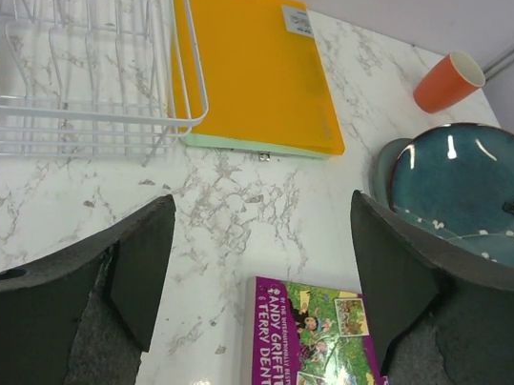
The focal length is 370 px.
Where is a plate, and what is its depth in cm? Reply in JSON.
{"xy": [456, 174], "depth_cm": 53.9}
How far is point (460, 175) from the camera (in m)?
0.538
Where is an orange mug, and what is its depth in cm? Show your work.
Pixel: (456, 77)
Edges: (436, 66), (458, 100)
Apparent size = √((458 - 436)² + (100 - 66)²) = 40 px
Actual size ≈ 7.3 cm
Depth = focal length · actual size / apparent size = 370 · 7.3 / 40 = 67.5 cm
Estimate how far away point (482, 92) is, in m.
0.869
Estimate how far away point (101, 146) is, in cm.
39.2
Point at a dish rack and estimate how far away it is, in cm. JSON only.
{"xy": [81, 82], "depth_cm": 42.3}
